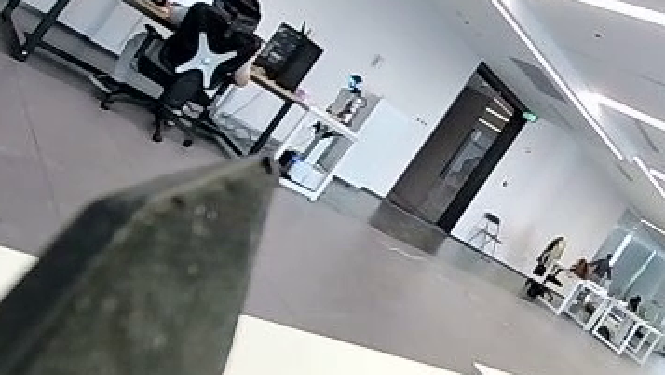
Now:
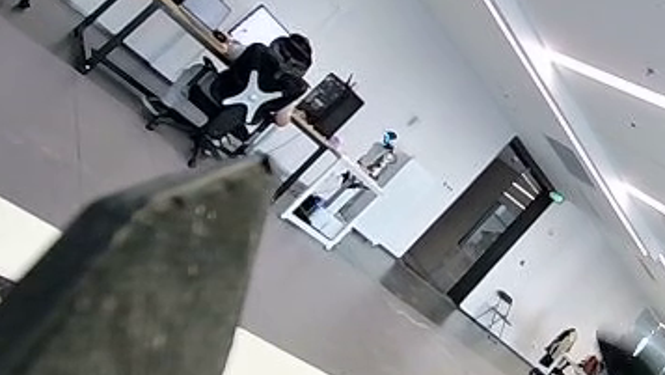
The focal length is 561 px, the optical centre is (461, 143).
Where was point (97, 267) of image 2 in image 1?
on the gripper
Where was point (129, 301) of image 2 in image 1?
on the gripper
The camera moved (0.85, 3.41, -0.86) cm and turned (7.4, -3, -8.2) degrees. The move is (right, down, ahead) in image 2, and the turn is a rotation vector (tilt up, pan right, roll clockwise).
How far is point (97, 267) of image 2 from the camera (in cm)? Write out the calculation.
Match in image 1: it moves with the camera, so can't triangulate
Depth by eye ≈ 5.3 cm
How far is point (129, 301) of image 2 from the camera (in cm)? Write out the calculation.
Match in image 1: it moves with the camera, so can't triangulate
Depth by eye ≈ 5.6 cm
